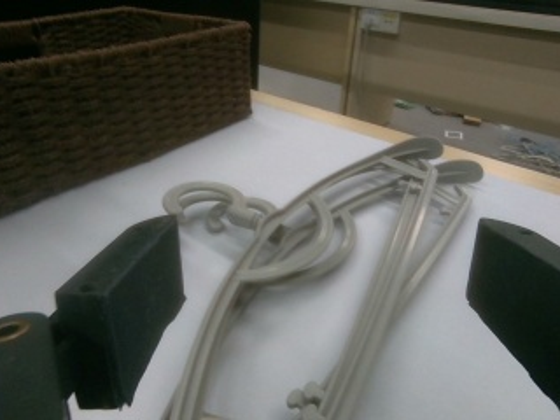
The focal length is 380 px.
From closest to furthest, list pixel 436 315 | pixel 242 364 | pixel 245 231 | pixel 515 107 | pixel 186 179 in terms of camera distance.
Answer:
pixel 242 364, pixel 436 315, pixel 245 231, pixel 186 179, pixel 515 107

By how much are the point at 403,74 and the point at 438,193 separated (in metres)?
1.425

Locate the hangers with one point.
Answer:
(314, 237)

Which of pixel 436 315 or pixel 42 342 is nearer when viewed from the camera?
pixel 42 342

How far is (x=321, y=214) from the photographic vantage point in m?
0.305

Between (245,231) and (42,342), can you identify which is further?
(245,231)

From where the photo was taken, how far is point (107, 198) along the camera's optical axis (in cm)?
36.6

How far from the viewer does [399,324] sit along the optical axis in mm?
248

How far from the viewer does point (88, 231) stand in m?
0.324

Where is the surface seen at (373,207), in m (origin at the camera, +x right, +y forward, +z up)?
(0.090, 0.361, 0.002)

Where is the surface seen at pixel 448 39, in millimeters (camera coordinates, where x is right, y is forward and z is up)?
(652, 1444, 659)

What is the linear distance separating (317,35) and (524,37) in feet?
2.682

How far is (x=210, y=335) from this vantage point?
230mm

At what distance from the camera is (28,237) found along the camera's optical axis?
0.316 m

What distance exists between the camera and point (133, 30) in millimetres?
624

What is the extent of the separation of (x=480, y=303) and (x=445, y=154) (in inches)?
17.20

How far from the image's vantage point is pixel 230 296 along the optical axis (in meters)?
0.251

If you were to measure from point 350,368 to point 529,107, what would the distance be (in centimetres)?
153.4
